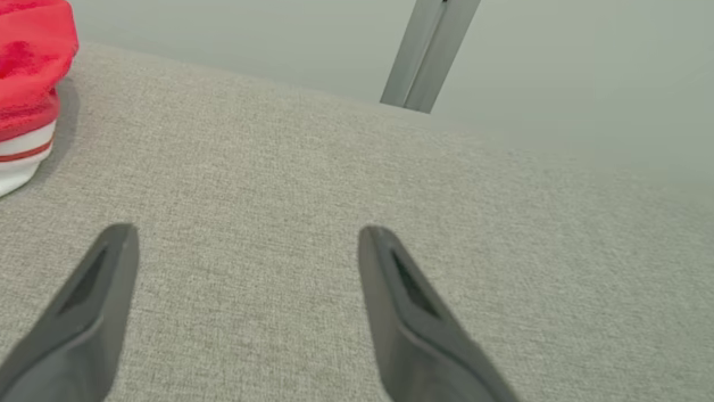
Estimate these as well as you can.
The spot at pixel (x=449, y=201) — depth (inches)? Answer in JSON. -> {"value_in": 14.0}
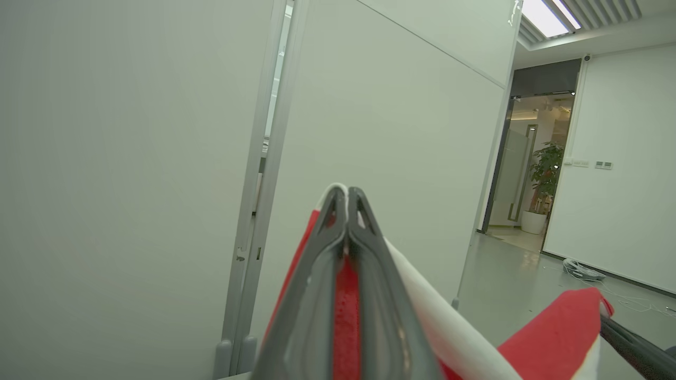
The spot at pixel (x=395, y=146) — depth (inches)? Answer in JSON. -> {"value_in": 35.5}
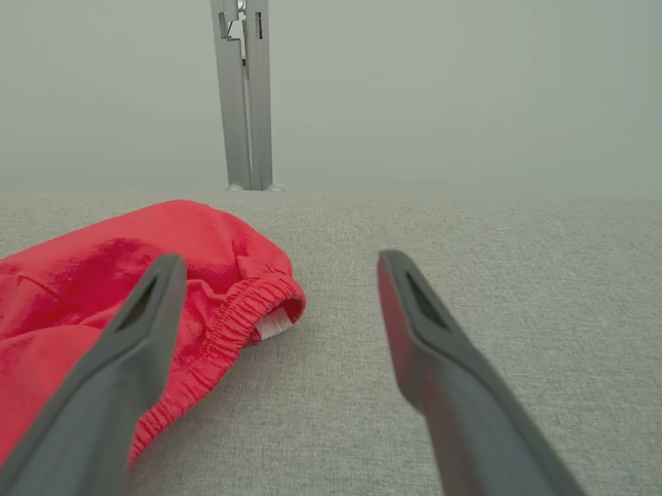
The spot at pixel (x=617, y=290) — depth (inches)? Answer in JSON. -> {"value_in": 13.4}
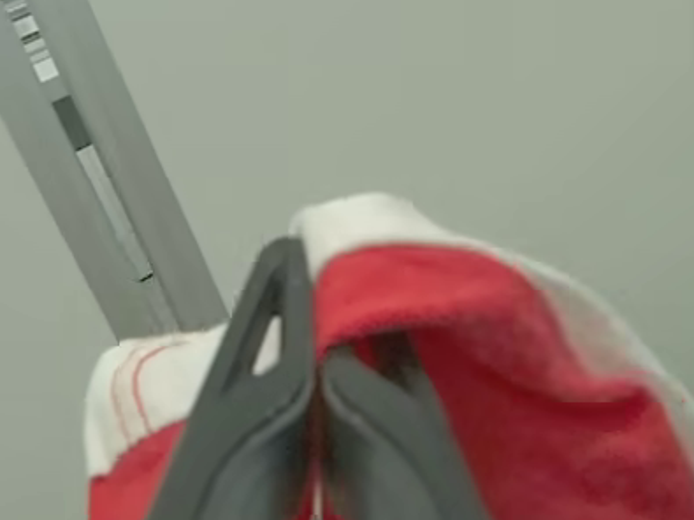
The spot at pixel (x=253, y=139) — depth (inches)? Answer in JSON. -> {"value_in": 24.6}
